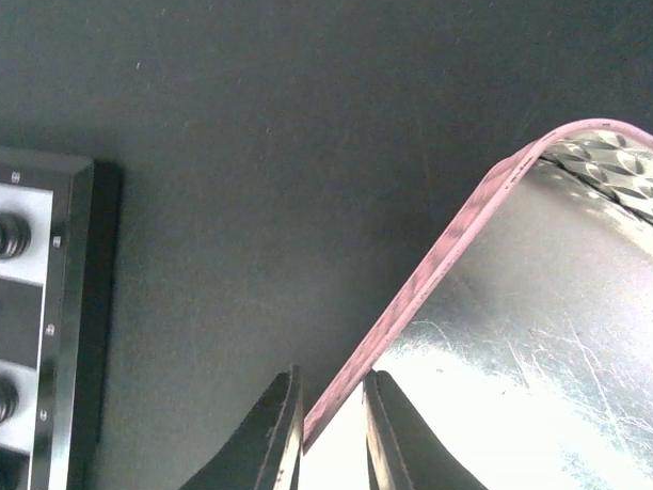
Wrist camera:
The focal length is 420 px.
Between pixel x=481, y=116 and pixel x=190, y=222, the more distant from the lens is pixel x=190, y=222.
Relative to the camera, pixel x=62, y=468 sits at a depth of 149 millimeters.
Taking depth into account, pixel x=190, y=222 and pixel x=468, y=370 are 106 millimeters apart.
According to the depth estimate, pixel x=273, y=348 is 144 millimeters from the camera.
